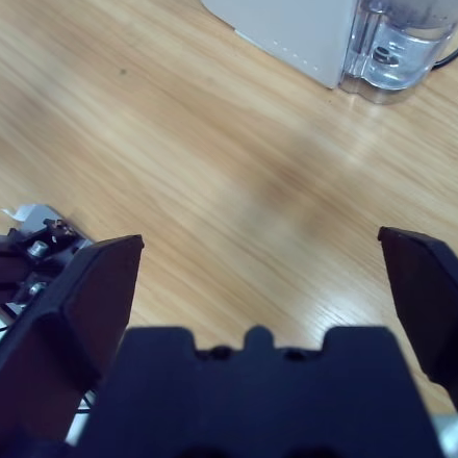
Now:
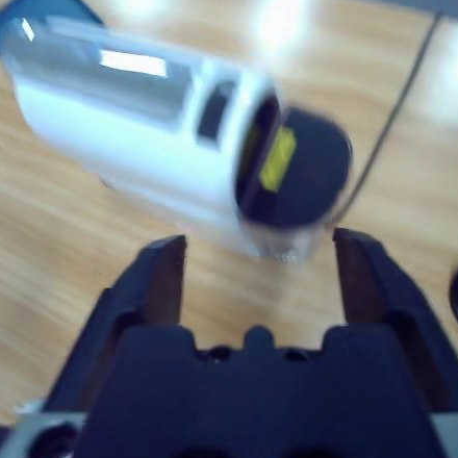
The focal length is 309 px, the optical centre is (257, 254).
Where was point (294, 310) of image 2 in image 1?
[360, 164]
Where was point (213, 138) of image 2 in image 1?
out of view
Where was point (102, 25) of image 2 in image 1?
out of view
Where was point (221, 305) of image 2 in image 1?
[270, 140]
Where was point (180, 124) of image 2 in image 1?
out of view
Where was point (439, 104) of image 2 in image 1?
out of view
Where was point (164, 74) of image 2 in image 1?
out of view
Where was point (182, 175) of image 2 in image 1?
out of view
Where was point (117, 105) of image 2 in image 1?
out of view
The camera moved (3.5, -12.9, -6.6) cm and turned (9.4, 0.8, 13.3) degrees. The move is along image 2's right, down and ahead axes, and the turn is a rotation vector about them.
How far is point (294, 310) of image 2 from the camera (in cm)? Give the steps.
In image 1: (360, 164)
Lens distortion: small
With the camera's turn undone = (360, 164) rotated by (-9.4, -0.8, -13.3) degrees = (335, 197)
Parallax in y = 197 − 310 = -113 px
Pixels from centre = 197 − 254 = -57 px
Depth = (focal length × move down − pixels from centre × move ahead) ÷ parallax = (309 × (-12.9) − (-57) × (-6.6)) ÷ (-113) = (-3986.1 − 376.2) ÷ (-113) = -4362.3 ÷ (-113) = 38.6 cm
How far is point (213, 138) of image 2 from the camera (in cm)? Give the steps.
In image 1: out of view, so can't triangulate
Depth ≈ 20.3 cm
